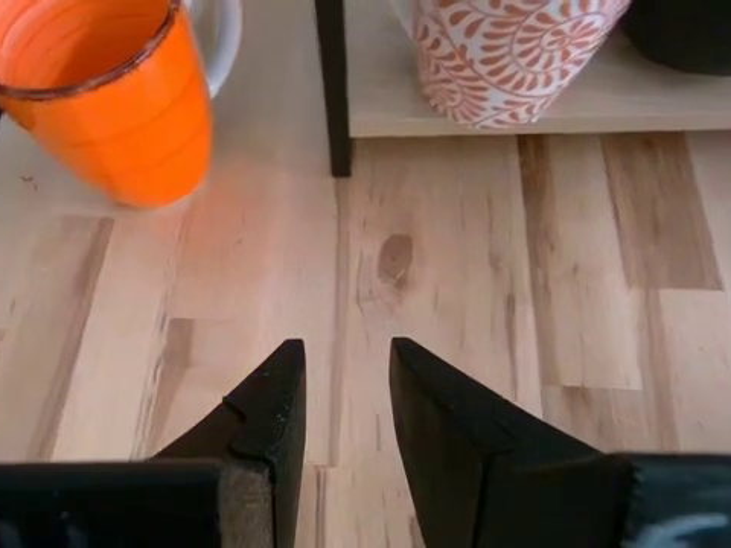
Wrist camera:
Your fingertips get to the orange mug at 110,127 if you move the hand 0.087 meters to the left, 0.043 meters up and 0.105 meters forward.
Aligning the TCP with the pale handle at 220,70 requires a shift to the left.
Relative to where the gripper currently aims, the black frame leg at 334,46 lies 0.001 meters to the left and 0.070 meters up.
The approach depth from the fingertips to the pale handle at 220,70 is about 0.165 meters.
The gripper's remaining advance to be level with the black frame leg at 334,46 is 0.088 meters.
